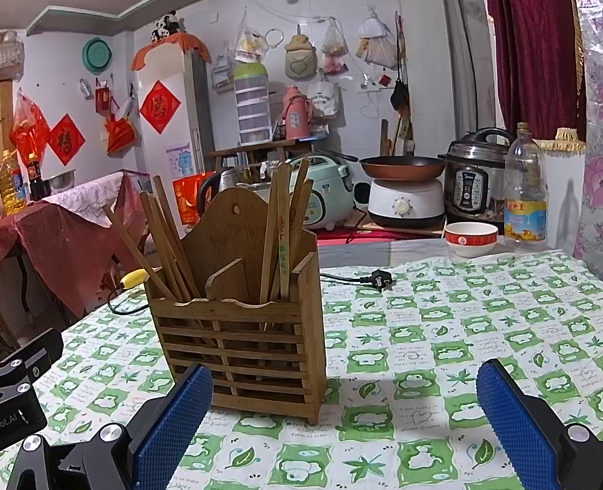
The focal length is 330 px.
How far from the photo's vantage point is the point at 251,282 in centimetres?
29.5

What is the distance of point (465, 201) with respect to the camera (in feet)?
2.651

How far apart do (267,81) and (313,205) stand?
1.612m

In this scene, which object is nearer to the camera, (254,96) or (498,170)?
(498,170)

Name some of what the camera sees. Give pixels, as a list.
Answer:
- clear plastic oil bottle [525, 188]

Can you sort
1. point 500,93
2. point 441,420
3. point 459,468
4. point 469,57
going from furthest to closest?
point 469,57 → point 500,93 → point 441,420 → point 459,468

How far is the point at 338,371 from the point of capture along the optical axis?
0.320m

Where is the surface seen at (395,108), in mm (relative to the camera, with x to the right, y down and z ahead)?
(656, -1016, 2171)

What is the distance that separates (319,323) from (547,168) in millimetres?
856

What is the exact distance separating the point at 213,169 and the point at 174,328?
8.214 feet

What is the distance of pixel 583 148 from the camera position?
51.4 cm

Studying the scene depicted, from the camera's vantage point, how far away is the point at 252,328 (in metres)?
0.246

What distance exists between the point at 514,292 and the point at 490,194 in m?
0.442

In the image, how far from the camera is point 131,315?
530mm

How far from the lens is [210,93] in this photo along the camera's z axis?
8.179 ft

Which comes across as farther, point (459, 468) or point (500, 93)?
point (500, 93)

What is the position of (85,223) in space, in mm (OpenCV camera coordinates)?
(-1182, -140, 1487)

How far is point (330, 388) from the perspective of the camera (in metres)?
0.295
